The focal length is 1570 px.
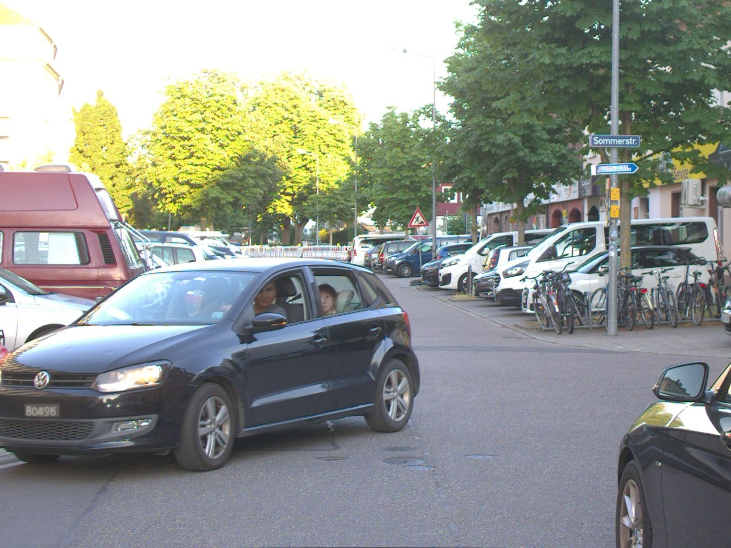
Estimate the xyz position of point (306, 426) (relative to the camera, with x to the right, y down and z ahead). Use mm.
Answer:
(-423, 1079, 11163)

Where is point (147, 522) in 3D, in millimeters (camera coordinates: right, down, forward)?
(-1197, 1353, 8589)

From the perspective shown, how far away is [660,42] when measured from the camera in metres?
27.7

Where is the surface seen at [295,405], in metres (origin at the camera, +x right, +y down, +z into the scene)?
(-0.50, 0.93, 11.16)

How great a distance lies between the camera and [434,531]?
8.34 m

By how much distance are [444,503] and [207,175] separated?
216ft

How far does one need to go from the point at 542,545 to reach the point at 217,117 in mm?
68451

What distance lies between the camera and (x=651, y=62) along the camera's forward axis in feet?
90.9

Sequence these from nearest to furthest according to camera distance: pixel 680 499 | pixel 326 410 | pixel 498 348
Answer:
pixel 680 499
pixel 326 410
pixel 498 348

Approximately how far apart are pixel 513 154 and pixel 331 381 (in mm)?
33939

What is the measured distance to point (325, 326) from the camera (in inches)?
457

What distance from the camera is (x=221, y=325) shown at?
35.7 feet

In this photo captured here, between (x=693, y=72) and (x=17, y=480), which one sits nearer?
(x=17, y=480)

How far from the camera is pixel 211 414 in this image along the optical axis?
10.4m

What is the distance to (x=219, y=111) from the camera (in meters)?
75.1

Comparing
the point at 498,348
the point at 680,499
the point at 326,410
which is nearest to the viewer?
the point at 680,499

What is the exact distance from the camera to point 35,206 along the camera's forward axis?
65.4 feet

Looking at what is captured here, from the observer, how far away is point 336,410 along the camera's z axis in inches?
453

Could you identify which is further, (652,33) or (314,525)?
(652,33)

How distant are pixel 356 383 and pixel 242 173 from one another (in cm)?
6299

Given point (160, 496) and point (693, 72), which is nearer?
point (160, 496)

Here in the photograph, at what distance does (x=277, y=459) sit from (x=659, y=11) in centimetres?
1788

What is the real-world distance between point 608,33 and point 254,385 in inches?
739
